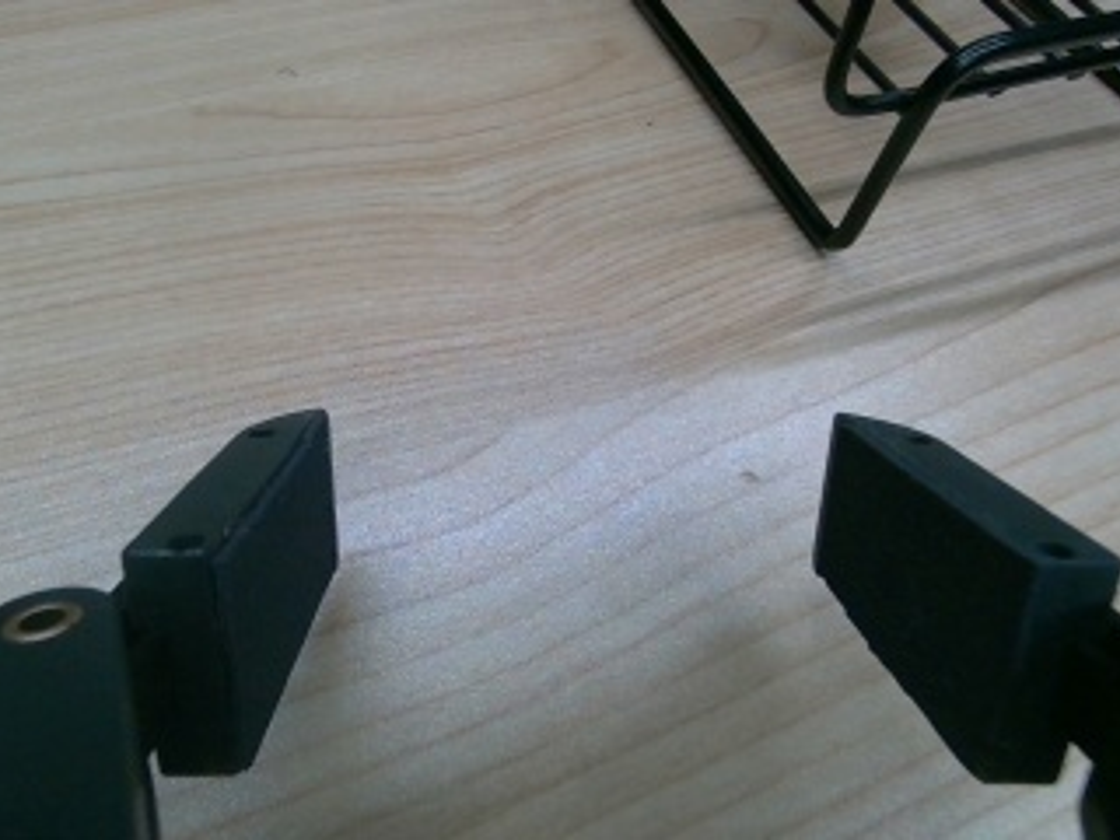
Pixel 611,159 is 0.0 cm above the table.
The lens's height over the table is 10.9 cm.
